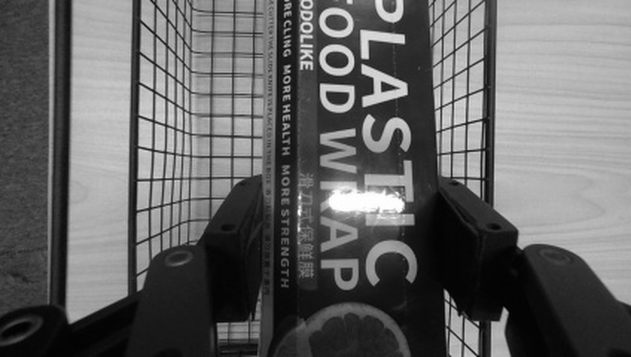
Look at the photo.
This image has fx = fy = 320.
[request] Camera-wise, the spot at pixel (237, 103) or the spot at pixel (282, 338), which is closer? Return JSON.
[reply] {"value": "spot at pixel (282, 338)"}
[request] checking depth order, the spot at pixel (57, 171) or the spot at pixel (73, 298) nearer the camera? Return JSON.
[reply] {"value": "spot at pixel (57, 171)"}
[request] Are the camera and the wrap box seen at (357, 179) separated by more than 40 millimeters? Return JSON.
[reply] {"value": true}
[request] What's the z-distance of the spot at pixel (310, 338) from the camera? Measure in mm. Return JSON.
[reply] {"value_mm": 75}
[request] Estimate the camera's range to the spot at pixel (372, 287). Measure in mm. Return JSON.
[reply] {"value_mm": 80}
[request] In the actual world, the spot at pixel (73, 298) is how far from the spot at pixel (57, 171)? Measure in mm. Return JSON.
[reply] {"value_mm": 154}
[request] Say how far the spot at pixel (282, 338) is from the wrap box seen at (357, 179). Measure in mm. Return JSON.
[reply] {"value_mm": 43}
